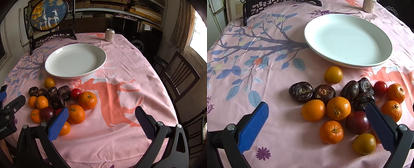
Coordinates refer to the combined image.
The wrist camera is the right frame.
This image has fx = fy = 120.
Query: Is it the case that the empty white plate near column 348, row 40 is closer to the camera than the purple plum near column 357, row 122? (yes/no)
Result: No
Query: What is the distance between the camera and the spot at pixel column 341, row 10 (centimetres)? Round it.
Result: 46 cm
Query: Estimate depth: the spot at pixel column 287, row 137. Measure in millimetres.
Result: 187 mm
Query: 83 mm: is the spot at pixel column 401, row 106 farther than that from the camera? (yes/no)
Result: Yes
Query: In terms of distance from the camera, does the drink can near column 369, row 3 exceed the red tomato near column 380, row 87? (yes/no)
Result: Yes
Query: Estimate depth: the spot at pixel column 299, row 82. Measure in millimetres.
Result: 227 mm
